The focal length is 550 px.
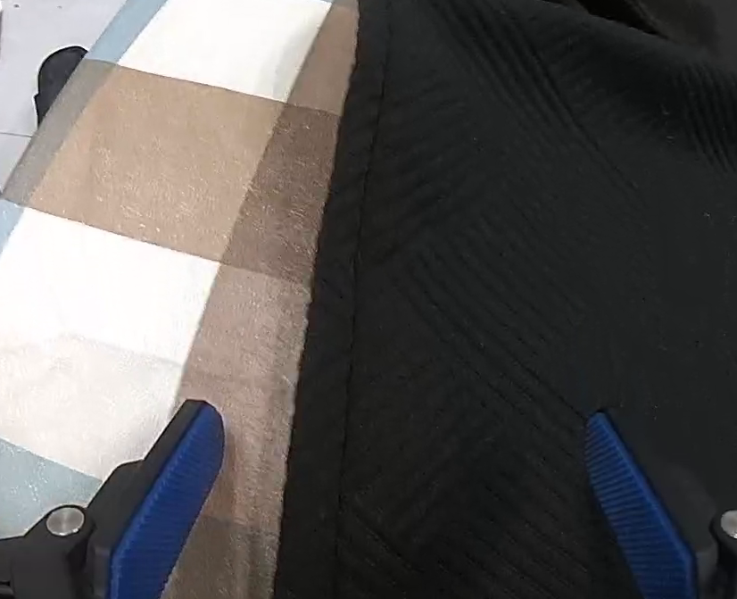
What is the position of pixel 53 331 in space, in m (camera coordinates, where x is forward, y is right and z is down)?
(0.144, -0.094, 0.011)

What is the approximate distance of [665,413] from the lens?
0.16 meters

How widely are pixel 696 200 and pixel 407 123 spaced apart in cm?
12.9

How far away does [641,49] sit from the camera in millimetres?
206

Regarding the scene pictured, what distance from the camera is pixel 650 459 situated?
0.09 meters

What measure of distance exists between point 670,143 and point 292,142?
0.16 meters

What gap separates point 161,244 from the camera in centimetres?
16.4

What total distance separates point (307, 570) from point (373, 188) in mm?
110

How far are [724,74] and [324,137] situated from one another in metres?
0.20

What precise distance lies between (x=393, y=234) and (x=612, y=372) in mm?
81

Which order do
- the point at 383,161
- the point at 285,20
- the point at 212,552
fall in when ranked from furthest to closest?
the point at 285,20, the point at 383,161, the point at 212,552

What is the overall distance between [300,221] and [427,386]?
0.228ft

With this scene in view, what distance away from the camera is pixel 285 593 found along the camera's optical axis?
114 mm

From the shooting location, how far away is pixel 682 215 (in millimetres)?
195

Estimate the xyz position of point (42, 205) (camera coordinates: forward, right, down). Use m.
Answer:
(0.161, -0.111, -0.030)

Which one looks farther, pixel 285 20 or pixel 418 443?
pixel 285 20

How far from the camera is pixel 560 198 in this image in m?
0.18

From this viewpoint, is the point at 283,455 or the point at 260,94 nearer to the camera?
the point at 283,455

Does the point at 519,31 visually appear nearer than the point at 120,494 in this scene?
No

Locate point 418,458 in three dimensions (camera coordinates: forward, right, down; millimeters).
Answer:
(135, 12, 40)

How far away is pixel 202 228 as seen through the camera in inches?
6.67

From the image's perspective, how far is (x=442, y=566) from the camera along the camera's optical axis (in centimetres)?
12.5

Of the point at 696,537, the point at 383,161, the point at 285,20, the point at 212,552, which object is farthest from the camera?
the point at 285,20
